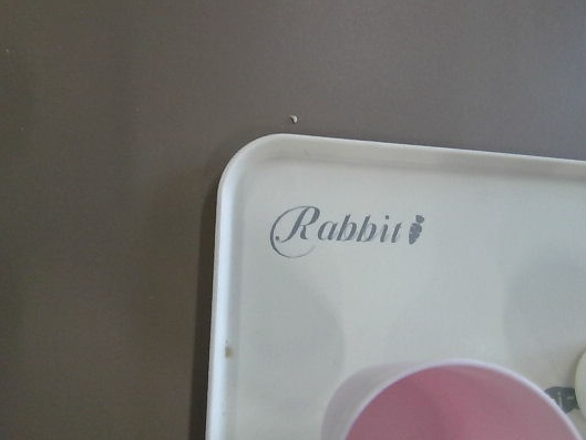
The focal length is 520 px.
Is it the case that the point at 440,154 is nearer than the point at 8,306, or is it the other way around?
the point at 8,306

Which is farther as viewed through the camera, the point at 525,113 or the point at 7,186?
the point at 525,113

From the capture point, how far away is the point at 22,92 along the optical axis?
24.4 centimetres

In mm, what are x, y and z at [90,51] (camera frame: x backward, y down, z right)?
(-254, -84, -101)

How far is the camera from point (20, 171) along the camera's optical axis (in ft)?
0.79

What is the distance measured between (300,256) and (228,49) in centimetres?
11.7

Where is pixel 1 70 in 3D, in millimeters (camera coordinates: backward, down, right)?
(-243, -71, -139)

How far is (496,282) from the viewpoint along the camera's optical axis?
0.30 meters

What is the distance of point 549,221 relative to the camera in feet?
1.02

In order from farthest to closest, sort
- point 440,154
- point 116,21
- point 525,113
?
point 525,113 > point 440,154 > point 116,21

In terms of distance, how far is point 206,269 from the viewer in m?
0.26

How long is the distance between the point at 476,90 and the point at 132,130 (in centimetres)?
20.1

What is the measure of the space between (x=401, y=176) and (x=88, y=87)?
0.562 ft

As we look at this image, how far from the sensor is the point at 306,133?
0.917 ft

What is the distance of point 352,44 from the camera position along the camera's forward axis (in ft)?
0.96

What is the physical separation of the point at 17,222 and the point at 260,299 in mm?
121

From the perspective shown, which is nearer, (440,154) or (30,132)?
(30,132)

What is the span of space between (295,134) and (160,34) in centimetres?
8.7

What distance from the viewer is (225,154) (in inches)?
10.50

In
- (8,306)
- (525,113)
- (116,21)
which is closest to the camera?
(8,306)

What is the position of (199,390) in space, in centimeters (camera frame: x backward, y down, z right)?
(-25.3, 8.3, -4.5)

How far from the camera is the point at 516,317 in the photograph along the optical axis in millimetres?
299

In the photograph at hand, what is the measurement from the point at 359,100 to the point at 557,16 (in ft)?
0.51
